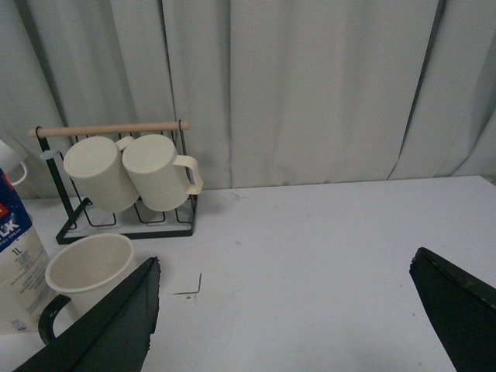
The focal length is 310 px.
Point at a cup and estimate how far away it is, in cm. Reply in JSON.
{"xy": [94, 160], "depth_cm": 41.6}
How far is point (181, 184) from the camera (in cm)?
46.3
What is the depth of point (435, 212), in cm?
56.1
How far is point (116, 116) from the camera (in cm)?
53.0
